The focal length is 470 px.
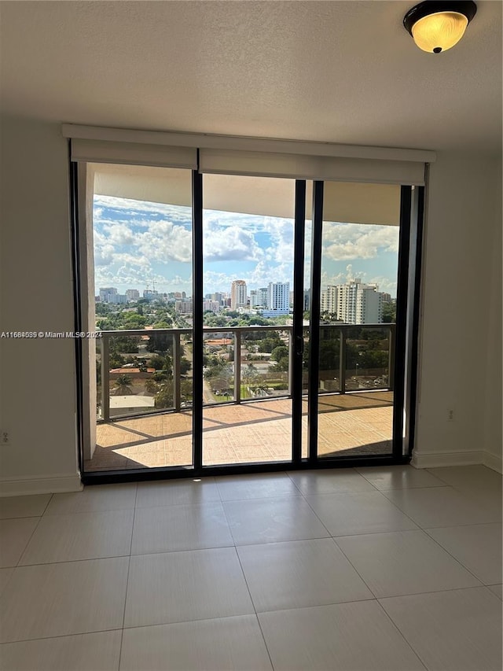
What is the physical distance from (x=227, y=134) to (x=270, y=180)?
0.59m

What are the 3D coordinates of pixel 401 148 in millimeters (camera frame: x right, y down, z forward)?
(1114, -1392, 3480)

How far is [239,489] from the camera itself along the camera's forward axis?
11.0 feet

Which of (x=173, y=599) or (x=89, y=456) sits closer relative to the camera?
(x=173, y=599)

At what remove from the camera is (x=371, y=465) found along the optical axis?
3.85 m

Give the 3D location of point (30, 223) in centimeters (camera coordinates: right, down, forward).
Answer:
(-148, -75, 313)

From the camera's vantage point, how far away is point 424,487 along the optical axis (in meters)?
3.43

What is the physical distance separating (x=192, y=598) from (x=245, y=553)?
0.44 meters

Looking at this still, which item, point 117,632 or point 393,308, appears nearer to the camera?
point 117,632

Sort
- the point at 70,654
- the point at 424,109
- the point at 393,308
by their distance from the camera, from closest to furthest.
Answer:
1. the point at 70,654
2. the point at 424,109
3. the point at 393,308

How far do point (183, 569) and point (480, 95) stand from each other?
9.67 feet

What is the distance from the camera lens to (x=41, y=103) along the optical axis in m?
2.70

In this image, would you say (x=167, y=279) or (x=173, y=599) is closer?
(x=173, y=599)

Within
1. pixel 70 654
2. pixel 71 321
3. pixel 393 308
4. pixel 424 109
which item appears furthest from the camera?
pixel 393 308

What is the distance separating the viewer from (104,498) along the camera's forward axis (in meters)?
3.19

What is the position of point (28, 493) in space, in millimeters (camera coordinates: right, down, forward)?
(-1536, 1089, 3225)

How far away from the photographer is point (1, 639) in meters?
1.88

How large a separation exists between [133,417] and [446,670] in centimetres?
255

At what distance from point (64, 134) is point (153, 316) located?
1346mm

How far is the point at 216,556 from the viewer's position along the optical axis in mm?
2490

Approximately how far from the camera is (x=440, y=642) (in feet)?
6.22

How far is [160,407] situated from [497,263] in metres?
2.91

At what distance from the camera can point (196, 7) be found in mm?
1765
